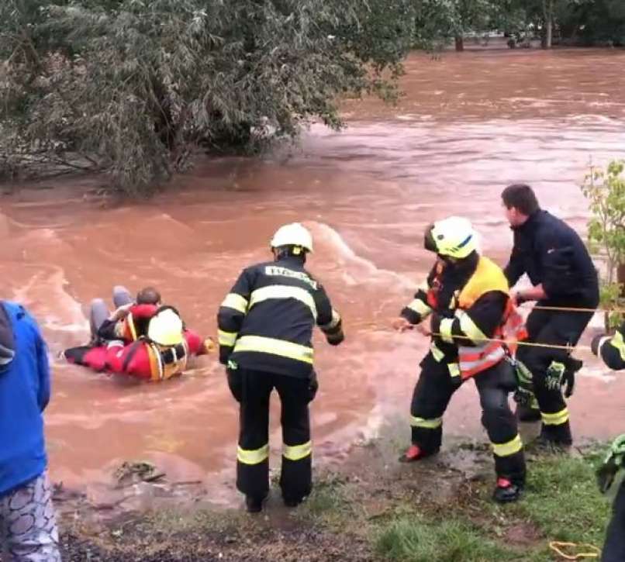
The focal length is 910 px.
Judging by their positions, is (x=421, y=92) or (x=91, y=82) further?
(x=421, y=92)

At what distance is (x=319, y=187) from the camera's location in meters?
15.8

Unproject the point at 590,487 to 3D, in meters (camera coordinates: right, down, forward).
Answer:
(1.61, 1.19, 5.27)

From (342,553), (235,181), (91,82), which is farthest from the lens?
(235,181)

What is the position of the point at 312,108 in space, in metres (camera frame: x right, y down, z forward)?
(-0.01, -2.90, 15.34)

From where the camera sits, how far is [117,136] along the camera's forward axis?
1387cm

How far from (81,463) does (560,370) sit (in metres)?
3.23

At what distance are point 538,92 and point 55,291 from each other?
23625 millimetres

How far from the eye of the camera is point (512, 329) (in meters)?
5.63

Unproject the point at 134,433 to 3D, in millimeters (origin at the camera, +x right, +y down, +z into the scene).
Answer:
(-1297, 1113, 6637)

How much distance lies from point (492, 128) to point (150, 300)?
52.7ft

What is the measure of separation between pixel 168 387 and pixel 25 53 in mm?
9733

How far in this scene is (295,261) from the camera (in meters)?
5.26

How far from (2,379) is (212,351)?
480cm

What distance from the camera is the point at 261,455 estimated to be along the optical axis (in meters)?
5.29

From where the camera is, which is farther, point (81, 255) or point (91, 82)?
point (91, 82)

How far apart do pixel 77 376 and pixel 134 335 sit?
0.62 m

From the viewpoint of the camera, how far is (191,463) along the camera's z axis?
6082 millimetres

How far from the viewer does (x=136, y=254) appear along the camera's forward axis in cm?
1181

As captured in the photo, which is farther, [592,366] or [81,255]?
[81,255]

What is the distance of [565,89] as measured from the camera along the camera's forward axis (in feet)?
104

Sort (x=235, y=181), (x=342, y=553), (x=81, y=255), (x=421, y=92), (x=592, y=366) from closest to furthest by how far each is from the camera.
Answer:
(x=342, y=553) < (x=592, y=366) < (x=81, y=255) < (x=235, y=181) < (x=421, y=92)

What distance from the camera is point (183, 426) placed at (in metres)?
6.75
